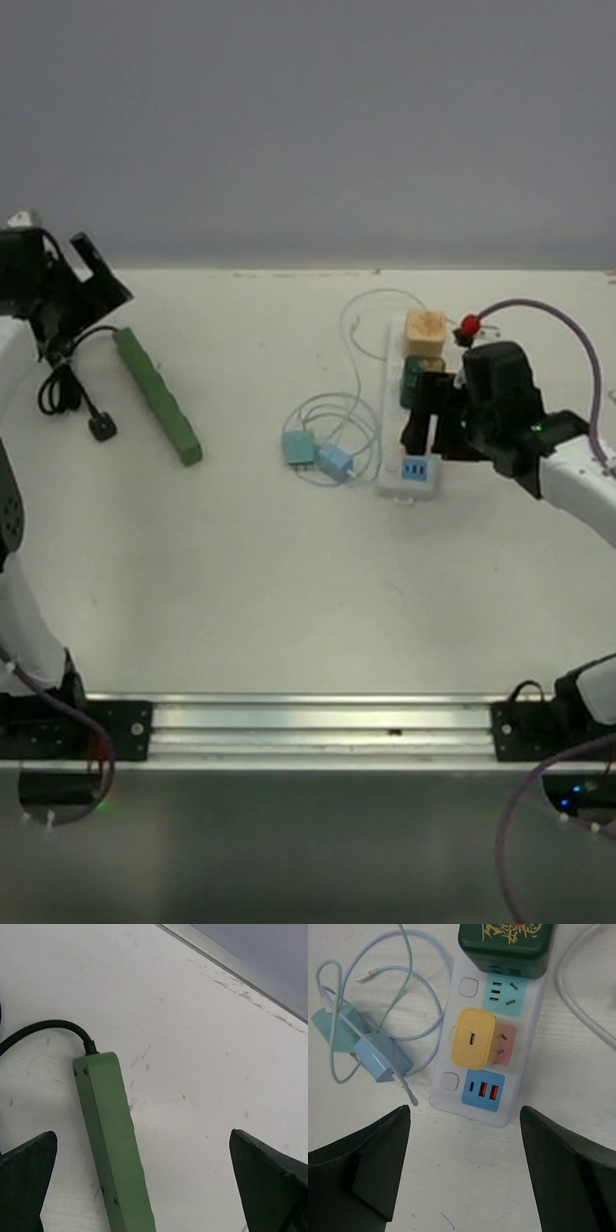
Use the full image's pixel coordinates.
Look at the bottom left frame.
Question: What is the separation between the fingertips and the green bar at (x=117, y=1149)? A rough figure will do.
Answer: Looks like 9 centimeters.

